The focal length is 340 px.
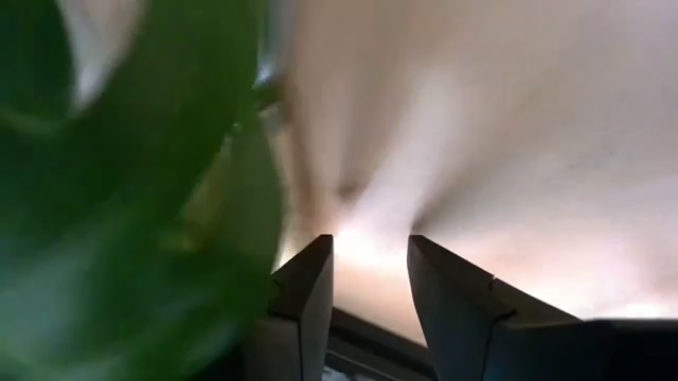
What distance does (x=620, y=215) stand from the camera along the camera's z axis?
8.3 cm

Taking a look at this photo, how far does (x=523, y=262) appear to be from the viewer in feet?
0.341

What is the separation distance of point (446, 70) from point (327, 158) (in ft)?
0.128

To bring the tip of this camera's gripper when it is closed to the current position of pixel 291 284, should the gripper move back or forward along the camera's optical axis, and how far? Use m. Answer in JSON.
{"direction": "back", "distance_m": 0.037}

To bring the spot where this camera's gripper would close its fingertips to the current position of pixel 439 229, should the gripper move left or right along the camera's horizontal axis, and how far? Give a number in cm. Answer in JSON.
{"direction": "right", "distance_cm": 1.9}

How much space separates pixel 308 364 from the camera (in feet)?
0.228

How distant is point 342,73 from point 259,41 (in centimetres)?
2.0

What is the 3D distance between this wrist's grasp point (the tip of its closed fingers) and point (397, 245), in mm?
10

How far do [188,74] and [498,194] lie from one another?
7.9cm

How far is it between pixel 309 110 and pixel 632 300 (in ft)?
0.364

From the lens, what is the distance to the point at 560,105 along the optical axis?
0.069m

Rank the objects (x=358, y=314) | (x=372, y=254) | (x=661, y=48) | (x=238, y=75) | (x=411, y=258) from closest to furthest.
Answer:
(x=661, y=48) < (x=238, y=75) < (x=411, y=258) < (x=372, y=254) < (x=358, y=314)

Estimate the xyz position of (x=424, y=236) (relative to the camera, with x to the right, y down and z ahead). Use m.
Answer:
(0.025, 0.013, 0.103)

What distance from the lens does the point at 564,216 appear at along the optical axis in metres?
0.088

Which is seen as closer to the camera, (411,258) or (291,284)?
(291,284)

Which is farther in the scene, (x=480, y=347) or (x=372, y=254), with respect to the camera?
(x=372, y=254)

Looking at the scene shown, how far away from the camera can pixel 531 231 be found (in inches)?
3.71

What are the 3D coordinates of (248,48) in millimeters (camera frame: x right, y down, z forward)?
(-21, -32, 76)

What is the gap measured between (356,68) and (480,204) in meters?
0.049

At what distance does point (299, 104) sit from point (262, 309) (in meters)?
0.049

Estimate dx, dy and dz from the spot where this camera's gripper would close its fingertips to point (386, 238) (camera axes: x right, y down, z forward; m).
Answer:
(0.005, -0.004, 0.004)

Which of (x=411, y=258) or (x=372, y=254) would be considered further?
(x=372, y=254)

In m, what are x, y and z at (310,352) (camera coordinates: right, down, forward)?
(-0.006, 0.033, 0.070)

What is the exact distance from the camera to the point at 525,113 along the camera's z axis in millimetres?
72

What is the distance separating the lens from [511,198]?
8.8 cm

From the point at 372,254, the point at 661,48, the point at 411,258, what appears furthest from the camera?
the point at 372,254

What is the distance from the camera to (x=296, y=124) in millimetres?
90
